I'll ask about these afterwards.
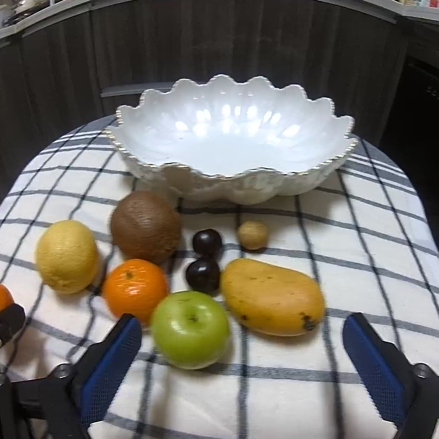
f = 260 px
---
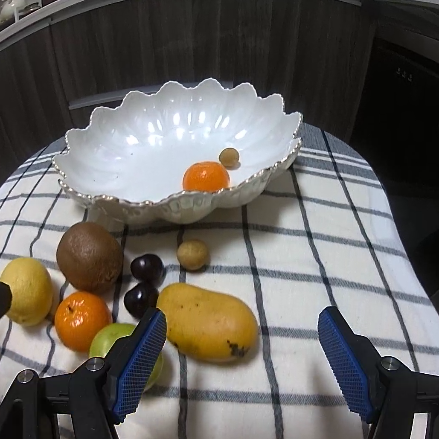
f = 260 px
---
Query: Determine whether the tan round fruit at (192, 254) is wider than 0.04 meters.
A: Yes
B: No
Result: B
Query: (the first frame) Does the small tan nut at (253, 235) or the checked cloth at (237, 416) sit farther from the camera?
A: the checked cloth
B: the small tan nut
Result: B
